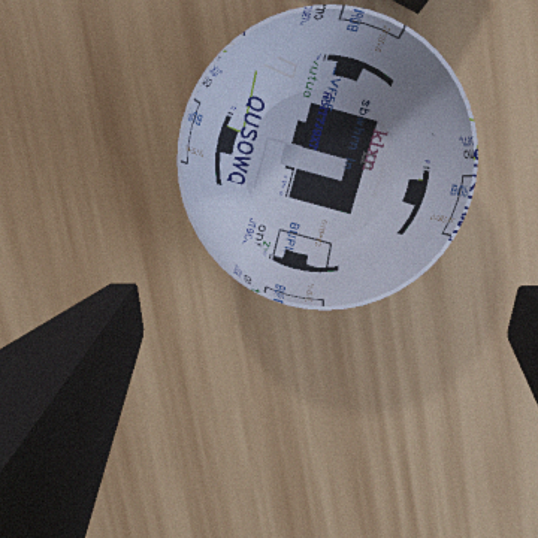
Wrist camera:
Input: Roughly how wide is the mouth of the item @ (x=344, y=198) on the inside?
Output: About 3.7 inches.
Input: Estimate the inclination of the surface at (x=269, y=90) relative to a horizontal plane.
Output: About 44°.
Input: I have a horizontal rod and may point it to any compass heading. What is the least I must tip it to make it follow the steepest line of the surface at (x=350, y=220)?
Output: About 0°.
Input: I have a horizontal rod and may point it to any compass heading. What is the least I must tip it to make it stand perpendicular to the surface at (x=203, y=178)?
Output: About 34°.
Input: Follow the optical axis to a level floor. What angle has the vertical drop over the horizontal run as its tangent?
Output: About 83°.
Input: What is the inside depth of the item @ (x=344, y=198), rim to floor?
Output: About 1.1 inches.
